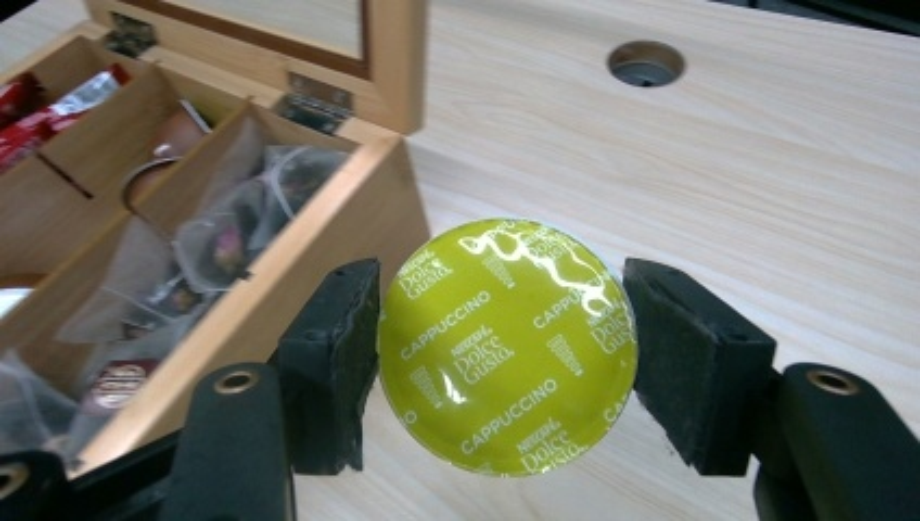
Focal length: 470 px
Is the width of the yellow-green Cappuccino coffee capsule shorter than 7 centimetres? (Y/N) Y
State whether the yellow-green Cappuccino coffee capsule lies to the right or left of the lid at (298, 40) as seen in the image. right
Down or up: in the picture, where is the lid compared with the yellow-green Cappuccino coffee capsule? up
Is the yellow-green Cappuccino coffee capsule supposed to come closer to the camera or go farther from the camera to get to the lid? farther
